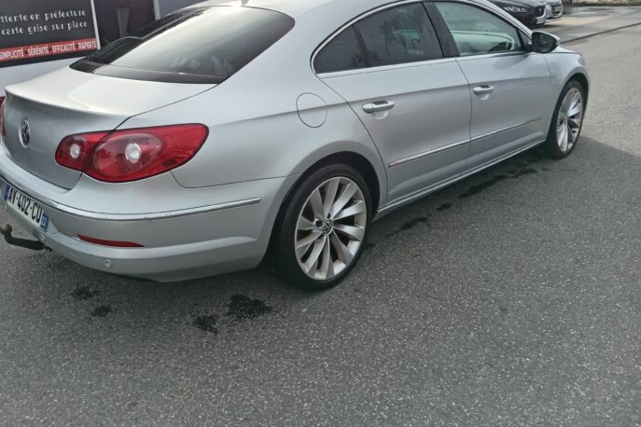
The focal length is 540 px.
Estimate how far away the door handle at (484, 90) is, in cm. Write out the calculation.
Endpoints: (472, 92), (494, 88)
True span ≈ 12.5 cm
Apparent span = √((494 − 472)² + (92 − 88)²) = 22 px
Distance from the camera = focal length × true span / apparent span = 540 × 12.5 / 22 = 306.8 cm
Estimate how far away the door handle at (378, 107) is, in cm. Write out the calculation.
Endpoints: (362, 109), (394, 103)
True span ≈ 15.6 cm
Apparent span = √((394 − 362)² + (109 − 103)²) = 33 px
Distance from the camera = focal length × true span / apparent span = 540 × 15.6 / 33 = 255.3 cm
